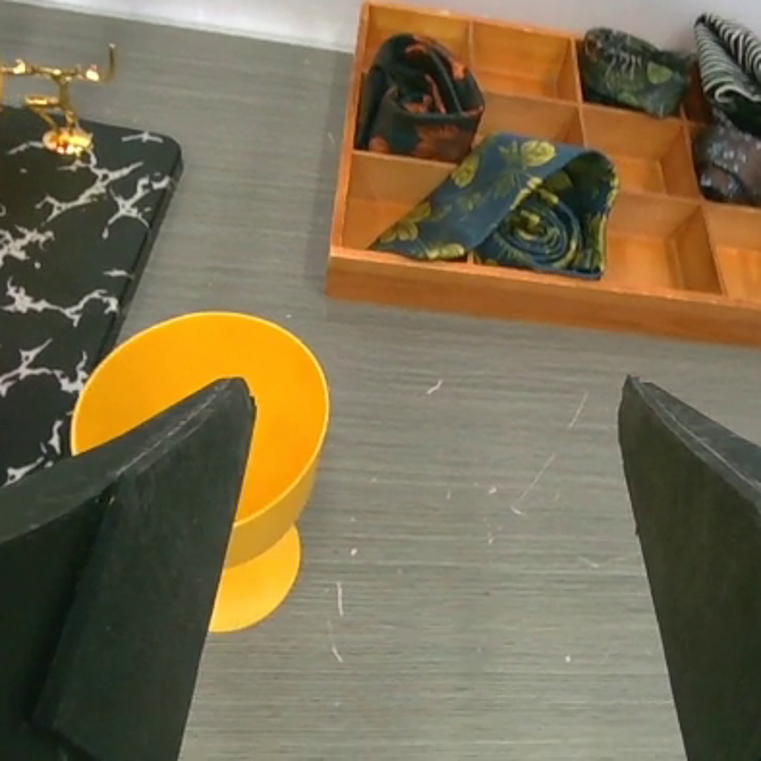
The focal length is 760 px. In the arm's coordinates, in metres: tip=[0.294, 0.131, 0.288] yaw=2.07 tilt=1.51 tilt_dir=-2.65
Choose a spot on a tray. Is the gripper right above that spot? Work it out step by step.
Tray: pixel (700, 269)
Spot straight below the gripper: (344, 674)
Offset right in the image ≈ 0.223 m
Offset up in the image ≈ 0.259 m
Image right, in the arm's axes = (cos(yaw), sin(yaw)) = (cos(2.07), sin(2.07)) = (-0.479, 0.878)
Image up, in the arm's axes = (-sin(yaw), cos(yaw)) = (-0.878, -0.479)
Move = offset right * image right + offset up * image up = 0.223 * (-0.479, 0.878) + 0.259 * (-0.878, -0.479) = (-0.334, 0.072) m
New position = tip + move = (0.294, 0.131) + (-0.334, 0.072) = (-0.040, 0.203) m
Distance to move = sqrt((-0.334)^2 + 0.072^2) = 0.342 m
Lined up (within 0.02 m)? 0.342 >= 0.02, so no
